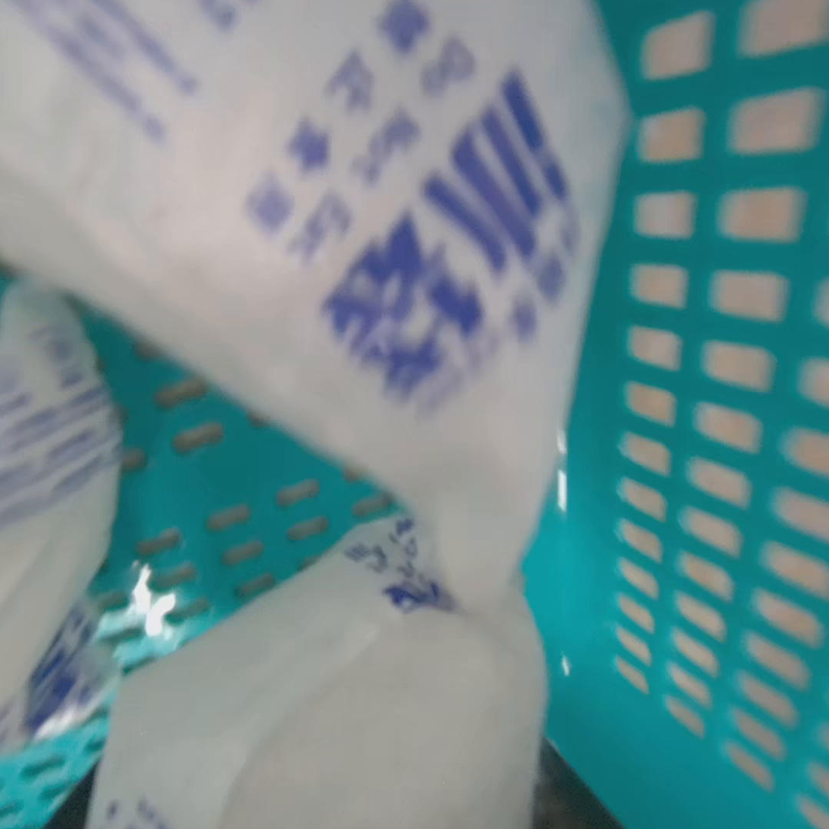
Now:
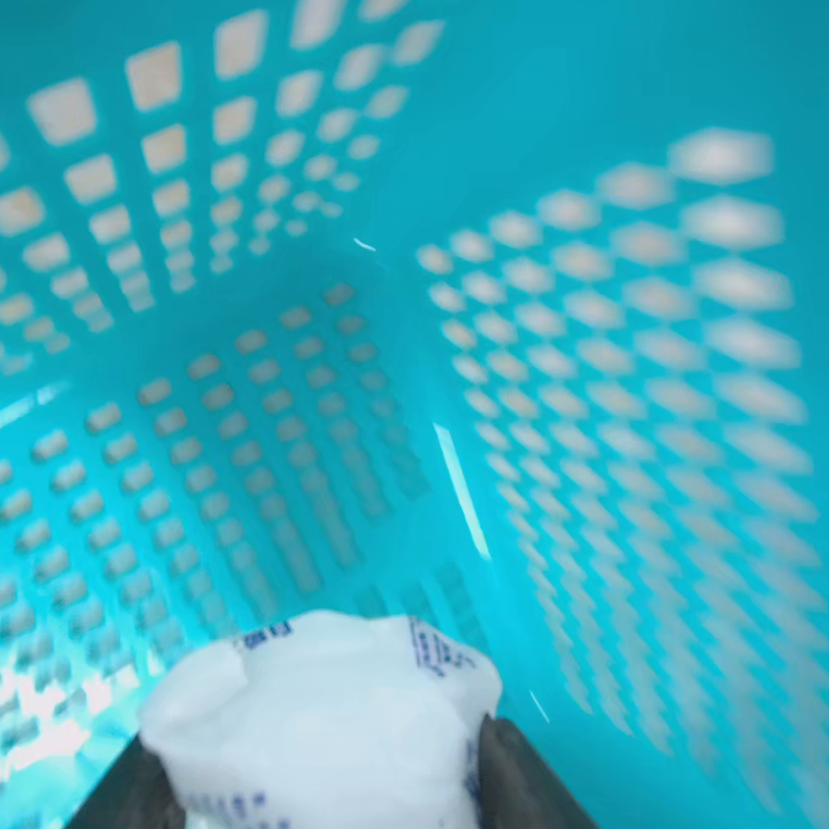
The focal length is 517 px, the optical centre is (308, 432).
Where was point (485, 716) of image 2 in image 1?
moved
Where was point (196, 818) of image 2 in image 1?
moved
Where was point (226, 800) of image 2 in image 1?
moved
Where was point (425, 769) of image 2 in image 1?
moved
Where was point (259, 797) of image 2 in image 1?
moved
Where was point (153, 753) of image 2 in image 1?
moved
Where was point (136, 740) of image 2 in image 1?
moved
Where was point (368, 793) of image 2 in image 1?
moved
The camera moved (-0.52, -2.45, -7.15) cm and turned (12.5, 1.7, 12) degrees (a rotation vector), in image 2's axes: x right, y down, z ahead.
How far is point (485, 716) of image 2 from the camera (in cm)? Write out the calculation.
In image 1: it moved, so can't triangulate
Depth ~ 7.6 cm
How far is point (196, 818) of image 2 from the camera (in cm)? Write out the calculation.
In image 1: it moved, so can't triangulate
Depth ~ 7.0 cm
